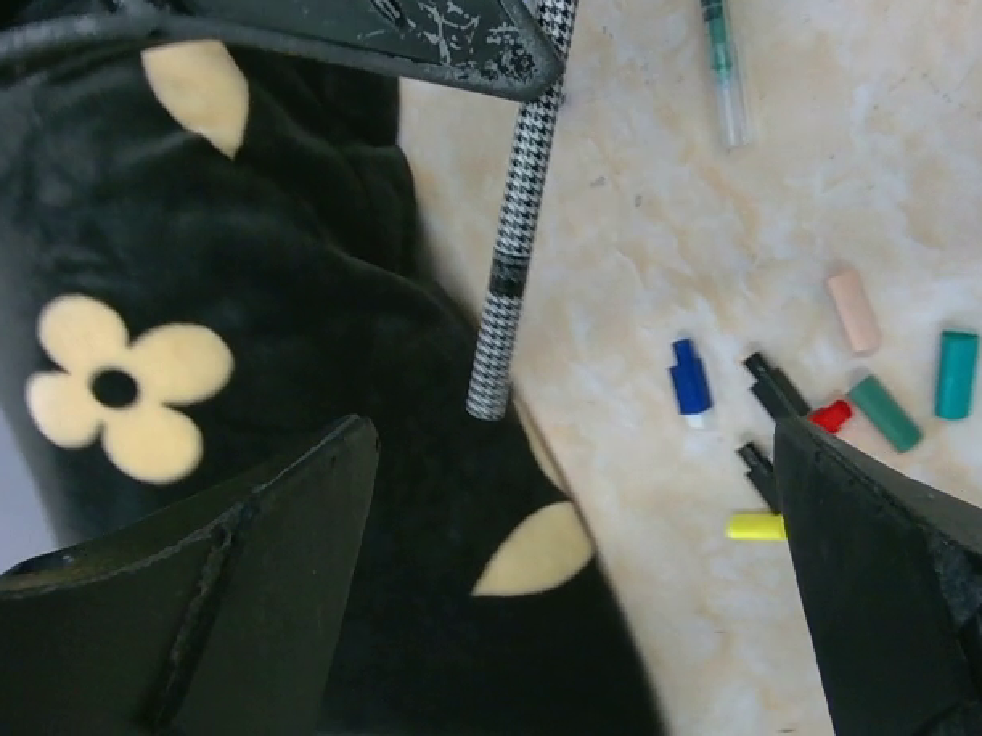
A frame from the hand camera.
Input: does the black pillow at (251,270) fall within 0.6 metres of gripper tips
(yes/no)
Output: Yes.
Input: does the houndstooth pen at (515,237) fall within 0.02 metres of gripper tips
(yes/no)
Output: No.
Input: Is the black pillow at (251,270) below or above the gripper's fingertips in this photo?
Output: Above.
